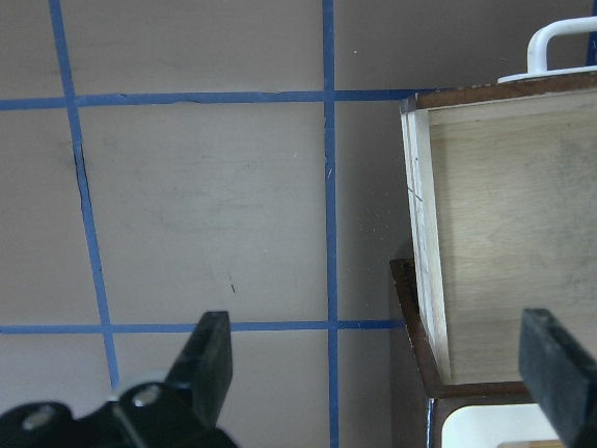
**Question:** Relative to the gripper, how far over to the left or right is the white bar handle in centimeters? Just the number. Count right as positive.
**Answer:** +12.7

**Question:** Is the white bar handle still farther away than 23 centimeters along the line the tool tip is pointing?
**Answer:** No.

